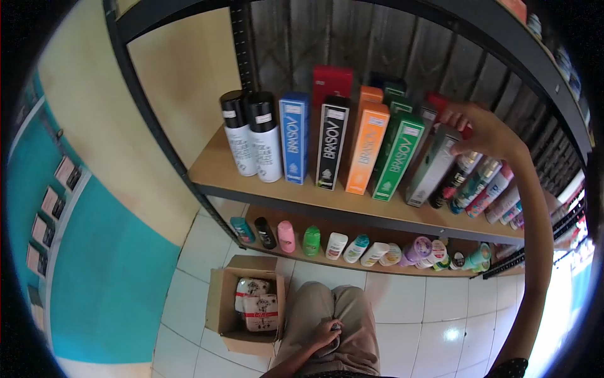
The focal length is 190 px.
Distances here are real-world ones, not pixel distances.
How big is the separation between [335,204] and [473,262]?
2.527 feet

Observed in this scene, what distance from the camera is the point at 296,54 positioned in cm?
61.0

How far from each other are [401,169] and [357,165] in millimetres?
75

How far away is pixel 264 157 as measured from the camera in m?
0.323

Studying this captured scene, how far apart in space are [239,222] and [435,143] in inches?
22.66

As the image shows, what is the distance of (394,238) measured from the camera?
650 millimetres

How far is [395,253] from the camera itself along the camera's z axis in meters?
0.630

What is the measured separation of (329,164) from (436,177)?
19.2 cm

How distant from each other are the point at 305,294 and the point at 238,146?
51.7 centimetres

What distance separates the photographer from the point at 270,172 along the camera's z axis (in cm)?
36.2

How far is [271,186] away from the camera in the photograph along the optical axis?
1.282ft

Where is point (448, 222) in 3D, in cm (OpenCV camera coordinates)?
(31.0, 5.6, 32.6)

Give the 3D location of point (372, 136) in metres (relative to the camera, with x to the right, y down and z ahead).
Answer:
(0.101, -0.087, 0.261)

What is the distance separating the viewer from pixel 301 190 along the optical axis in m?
0.391

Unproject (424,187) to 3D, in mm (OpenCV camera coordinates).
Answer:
(220, -16, 302)

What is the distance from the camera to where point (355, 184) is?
1.149 feet

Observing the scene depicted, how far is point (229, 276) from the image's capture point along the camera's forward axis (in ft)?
1.936

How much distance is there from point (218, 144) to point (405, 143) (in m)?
0.416
